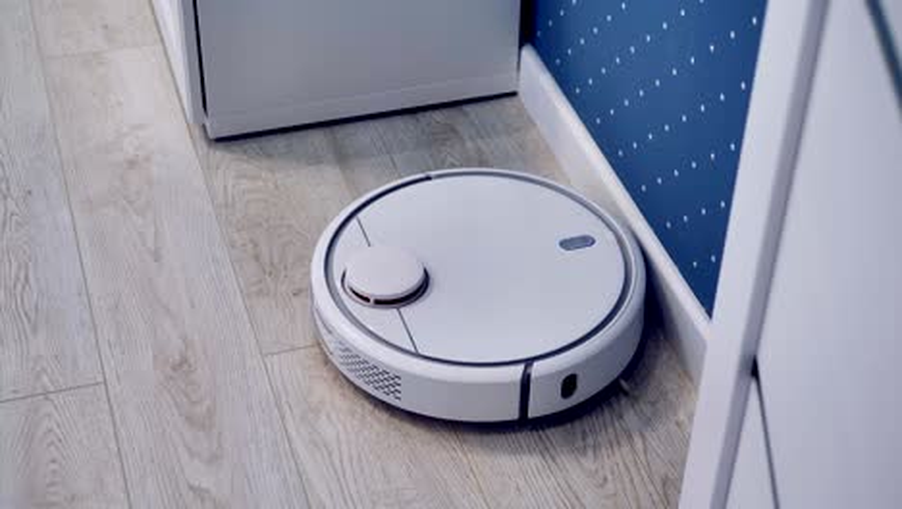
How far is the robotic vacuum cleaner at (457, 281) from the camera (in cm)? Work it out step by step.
Edge pixels: (312, 296), (647, 296)
Real size ~ 38.6 cm
Size in pixels = 647 - 312 = 335 px
Focal length ~ 1310 px
Distance from the camera = focal length * real size / size in pixels = 1310 * 38.6 / 335 = 150.9 cm
